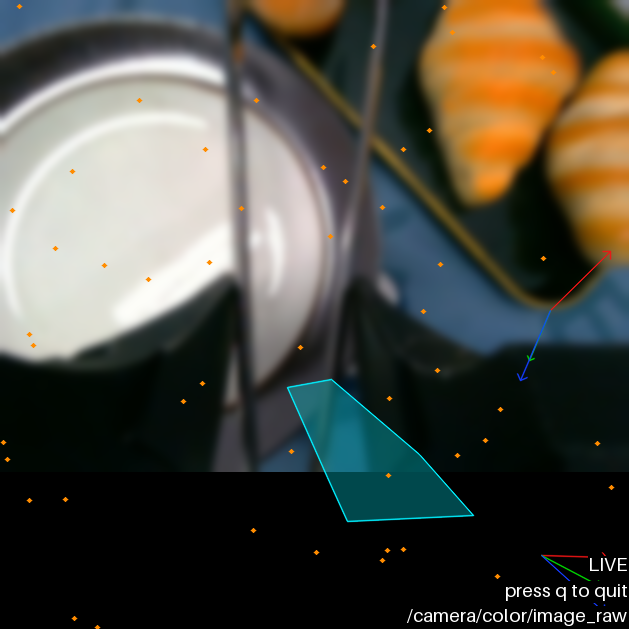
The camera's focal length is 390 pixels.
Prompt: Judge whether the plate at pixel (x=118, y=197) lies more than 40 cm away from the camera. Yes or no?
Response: No.

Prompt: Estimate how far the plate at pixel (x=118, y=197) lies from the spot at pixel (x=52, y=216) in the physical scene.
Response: ~3.2 cm.

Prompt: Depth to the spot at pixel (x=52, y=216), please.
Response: ~18.8 cm.

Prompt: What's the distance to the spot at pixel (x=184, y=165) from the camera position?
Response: ~19.9 cm.

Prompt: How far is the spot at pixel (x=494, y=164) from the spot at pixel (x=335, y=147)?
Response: ~8.3 cm.

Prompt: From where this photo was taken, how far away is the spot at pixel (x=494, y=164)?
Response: ~19.9 cm.

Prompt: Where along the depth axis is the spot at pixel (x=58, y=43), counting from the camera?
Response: ~18.6 cm.

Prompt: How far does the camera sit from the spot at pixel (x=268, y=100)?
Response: ~19.8 cm.

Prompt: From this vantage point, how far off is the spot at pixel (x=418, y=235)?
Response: ~21.1 cm.

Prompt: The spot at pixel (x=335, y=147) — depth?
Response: ~19.4 cm.

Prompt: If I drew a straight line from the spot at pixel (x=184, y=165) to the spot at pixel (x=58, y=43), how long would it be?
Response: ~8.2 cm.

